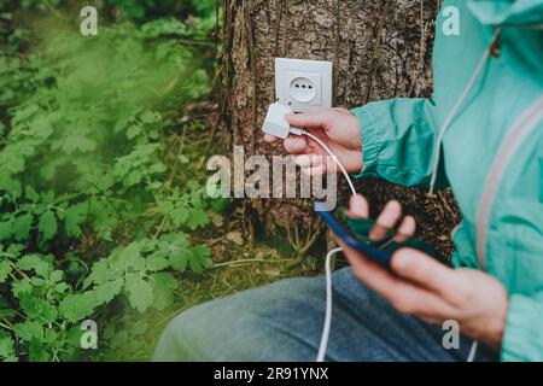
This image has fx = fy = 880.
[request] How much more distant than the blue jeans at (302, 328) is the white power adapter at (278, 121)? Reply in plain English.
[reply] About 0.237 meters further away.
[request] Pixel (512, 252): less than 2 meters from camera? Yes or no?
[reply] Yes.
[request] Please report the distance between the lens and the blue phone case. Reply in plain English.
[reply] The blue phone case sits about 0.931 meters away.
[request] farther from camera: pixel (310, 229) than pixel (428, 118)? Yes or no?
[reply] Yes.
